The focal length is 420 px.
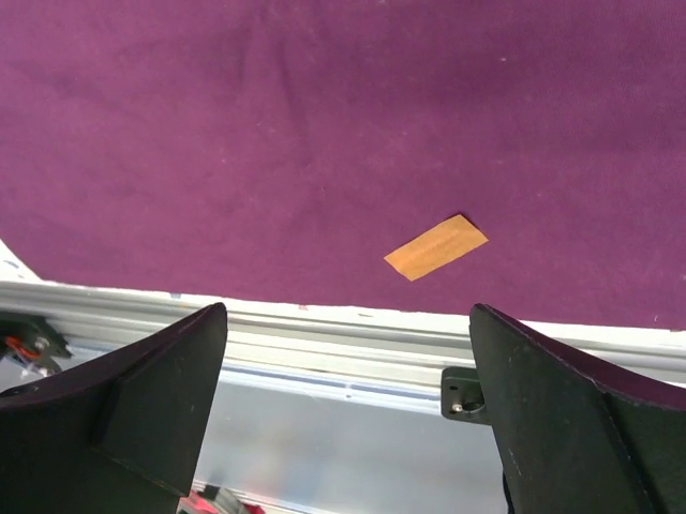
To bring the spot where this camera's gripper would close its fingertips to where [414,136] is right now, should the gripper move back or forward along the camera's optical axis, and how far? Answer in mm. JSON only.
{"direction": "forward", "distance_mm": 42}

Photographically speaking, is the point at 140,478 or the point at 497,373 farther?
the point at 497,373

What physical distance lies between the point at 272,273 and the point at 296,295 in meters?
0.024

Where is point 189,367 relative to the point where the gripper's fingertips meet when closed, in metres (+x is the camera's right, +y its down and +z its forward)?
(-0.043, 0.011, -0.034)

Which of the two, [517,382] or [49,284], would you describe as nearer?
[517,382]

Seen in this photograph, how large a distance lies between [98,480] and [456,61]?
172mm

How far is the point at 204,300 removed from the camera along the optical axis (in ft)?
1.098

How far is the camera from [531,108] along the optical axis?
170 millimetres

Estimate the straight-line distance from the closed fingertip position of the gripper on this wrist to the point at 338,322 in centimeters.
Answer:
17.0

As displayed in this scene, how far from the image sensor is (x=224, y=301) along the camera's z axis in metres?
0.329

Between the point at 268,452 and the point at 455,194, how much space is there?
0.481 metres

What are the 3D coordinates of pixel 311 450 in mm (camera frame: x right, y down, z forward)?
(-49, 228, 513)

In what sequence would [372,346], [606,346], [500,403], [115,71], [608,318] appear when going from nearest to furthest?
[500,403] → [115,71] → [608,318] → [606,346] → [372,346]

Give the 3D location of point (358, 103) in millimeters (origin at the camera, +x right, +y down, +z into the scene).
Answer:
(3, -71, 186)

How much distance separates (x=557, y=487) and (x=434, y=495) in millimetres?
500

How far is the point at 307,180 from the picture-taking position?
22.4 cm

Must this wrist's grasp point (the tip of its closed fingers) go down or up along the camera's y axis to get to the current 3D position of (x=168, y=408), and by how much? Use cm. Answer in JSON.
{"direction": "down", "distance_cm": 1.8}

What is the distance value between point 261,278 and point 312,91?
0.476 feet

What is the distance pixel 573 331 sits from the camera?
10.26 inches

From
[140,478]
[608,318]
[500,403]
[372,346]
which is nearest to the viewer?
[140,478]

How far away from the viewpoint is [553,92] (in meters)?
0.164

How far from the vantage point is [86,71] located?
208mm

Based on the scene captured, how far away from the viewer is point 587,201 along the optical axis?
0.193 meters

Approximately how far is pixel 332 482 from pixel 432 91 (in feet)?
1.833

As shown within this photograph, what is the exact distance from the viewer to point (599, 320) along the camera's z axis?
0.245 meters

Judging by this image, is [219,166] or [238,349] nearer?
[219,166]

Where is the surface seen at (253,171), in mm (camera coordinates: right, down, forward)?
(-53, -50, 228)
